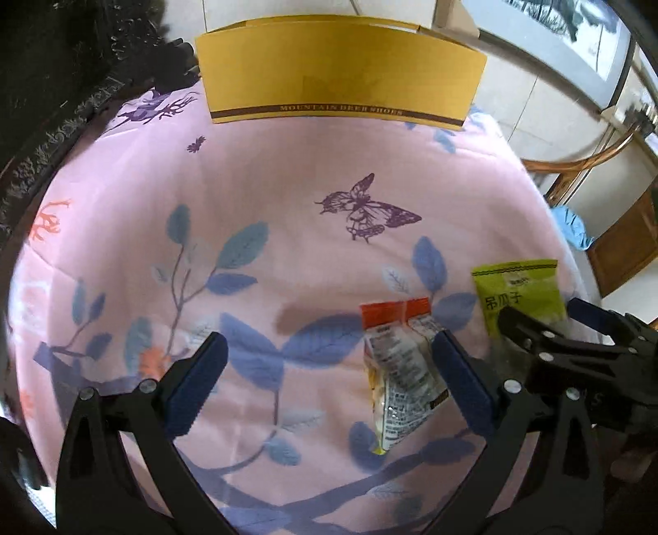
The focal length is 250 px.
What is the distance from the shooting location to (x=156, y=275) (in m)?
0.15

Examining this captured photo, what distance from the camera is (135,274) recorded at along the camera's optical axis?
150 millimetres

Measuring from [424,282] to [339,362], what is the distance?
7.6cm

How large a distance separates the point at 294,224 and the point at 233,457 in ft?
0.52

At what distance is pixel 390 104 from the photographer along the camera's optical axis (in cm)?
24.8

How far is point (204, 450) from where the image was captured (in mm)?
98

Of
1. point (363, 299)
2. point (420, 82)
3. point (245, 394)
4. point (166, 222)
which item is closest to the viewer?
point (245, 394)

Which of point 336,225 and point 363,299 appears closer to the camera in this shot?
point 363,299

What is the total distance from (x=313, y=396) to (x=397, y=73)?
30.2cm

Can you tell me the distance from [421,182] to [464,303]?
11.7 centimetres

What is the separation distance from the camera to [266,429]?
0.359 ft

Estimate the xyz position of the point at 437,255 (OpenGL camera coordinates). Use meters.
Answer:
(0.079, 0.006, -0.172)

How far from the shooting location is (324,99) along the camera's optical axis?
0.793ft

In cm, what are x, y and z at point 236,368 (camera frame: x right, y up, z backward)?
(-5.1, -5.9, -12.6)

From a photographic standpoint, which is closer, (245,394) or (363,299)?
(245,394)

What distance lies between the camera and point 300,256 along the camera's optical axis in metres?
0.17

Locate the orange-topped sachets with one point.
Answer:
[401, 362]

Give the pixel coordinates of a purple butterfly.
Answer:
(364, 208)

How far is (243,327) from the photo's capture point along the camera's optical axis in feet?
0.45
